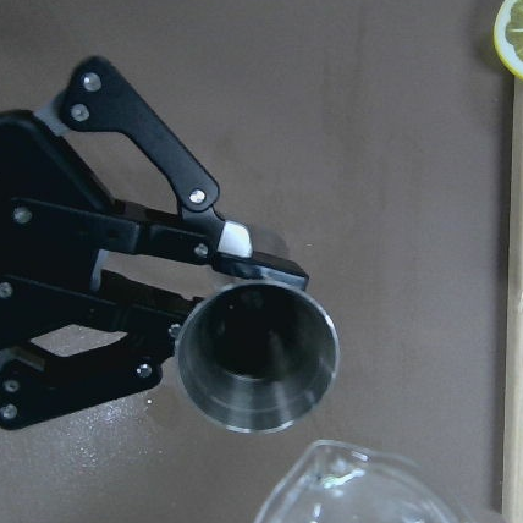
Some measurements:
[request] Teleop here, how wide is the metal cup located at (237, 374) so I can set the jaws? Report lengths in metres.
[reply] 0.047
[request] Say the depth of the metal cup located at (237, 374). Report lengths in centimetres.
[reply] 18.8
